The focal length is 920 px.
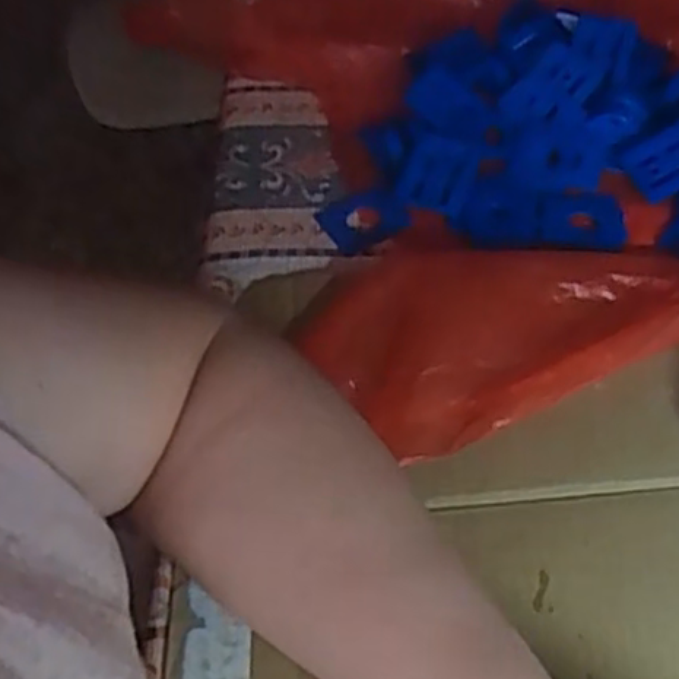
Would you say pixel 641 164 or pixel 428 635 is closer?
pixel 428 635

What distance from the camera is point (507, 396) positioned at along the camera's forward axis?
1.285 feet

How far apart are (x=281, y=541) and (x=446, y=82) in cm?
31.9

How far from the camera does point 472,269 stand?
1.438ft

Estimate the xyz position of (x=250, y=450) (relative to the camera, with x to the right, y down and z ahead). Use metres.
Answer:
(-0.029, 0.038, 0.320)

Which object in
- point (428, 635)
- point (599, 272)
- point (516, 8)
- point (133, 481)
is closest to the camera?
point (428, 635)

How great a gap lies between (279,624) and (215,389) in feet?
0.28

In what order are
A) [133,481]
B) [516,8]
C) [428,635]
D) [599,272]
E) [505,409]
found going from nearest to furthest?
[428,635] < [133,481] < [505,409] < [599,272] < [516,8]

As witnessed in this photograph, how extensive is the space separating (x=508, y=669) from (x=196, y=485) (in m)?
0.12

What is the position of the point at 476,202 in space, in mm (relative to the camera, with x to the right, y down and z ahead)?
(72, -71, 479)

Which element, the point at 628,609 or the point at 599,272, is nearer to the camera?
the point at 628,609

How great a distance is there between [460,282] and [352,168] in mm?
107

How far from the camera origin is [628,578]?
34.7 cm

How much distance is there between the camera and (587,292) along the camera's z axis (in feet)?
1.41

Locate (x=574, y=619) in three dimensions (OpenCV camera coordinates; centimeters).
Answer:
(9.1, 10.9, 34.1)

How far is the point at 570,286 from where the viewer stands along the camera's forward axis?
42.9 cm

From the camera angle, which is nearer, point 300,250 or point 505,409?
point 505,409

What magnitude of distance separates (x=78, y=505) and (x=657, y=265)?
0.29m

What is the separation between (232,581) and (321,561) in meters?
0.04

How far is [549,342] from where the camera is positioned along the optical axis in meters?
0.41

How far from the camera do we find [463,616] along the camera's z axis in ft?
0.92

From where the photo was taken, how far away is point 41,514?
273 millimetres

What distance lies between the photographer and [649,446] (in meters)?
0.38
